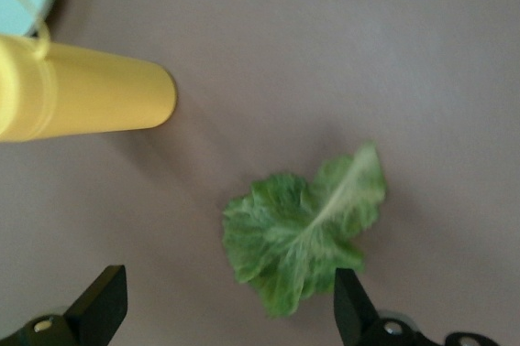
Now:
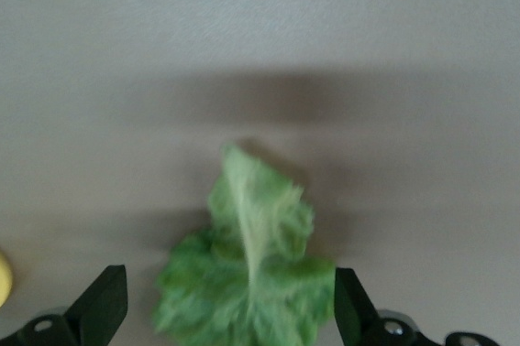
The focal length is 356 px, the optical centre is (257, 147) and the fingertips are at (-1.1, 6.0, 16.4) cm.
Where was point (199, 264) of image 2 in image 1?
[283, 196]
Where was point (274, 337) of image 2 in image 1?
[290, 271]
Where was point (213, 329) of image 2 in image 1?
[262, 237]
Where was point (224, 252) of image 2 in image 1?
[306, 198]
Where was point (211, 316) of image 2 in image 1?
[268, 228]
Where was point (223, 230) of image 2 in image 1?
[315, 186]
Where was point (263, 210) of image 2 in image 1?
[356, 191]
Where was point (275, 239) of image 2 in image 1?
[344, 213]
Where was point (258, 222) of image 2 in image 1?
[347, 195]
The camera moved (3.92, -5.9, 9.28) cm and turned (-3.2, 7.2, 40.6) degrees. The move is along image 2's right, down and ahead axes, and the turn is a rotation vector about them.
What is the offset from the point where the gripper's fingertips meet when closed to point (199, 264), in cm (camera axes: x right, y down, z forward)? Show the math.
Same point in image 1: (283, 196)
Lens distortion: small
Without the rotation = (283, 196) rotated by (3.2, -7.2, -40.6) degrees = (260, 164)
Disparity in y = 164 - 264 = -100 px
Pixels from centre = 164 - 147 = 17 px
Depth = (focal length * move down - pixels from centre * move ahead) / disparity = (356 * (-5.9) - 17 * 9.28) / (-100) = (-2100.4 - 157.76) / (-100) = -2258.16 / (-100) = 22.6 cm
Right of the camera = (x - centre x) * depth / focal length = (199 - 257) * 22.6 / 356 = -3.7 cm
Down from the camera = (y - centre y) * depth / focal length = (264 - 147) * 22.6 / 356 = 7.4 cm
Offset = (right, down, depth) - fingertips = (-3.7, 7.4, 22.6) - (-1.1, 6.0, 16.4) = (-2.6, 1.4, 6.2) cm
Between the fingers? no
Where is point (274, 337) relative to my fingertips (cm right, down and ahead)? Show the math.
Same point in image 1: (290, 271)
Lens distortion: small
Without the rotation = (290, 271) rotated by (3.2, -7.2, -40.6) degrees = (312, 214)
Disparity in y = 214 - 337 = -123 px
Pixels from centre = 214 - 147 = 67 px
Depth = (focal length * move down - pixels from centre * move ahead) / disparity = (356 * (-5.9) - 67 * 9.28) / (-123) = (-2100.4 - 621.76) / (-123) = -2722.16 / (-123) = 22.1 cm
Right of the camera = (x - centre x) * depth / focal length = (274 - 257) * 22.1 / 356 = 1.1 cm
Down from the camera = (y - centre y) * depth / focal length = (337 - 147) * 22.1 / 356 = 11.8 cm
Offset = (right, down, depth) - fingertips = (1.1, 11.8, 22.1) - (-1.1, 6.0, 16.4) = (2.2, 5.8, 5.7) cm
Between the fingers? no
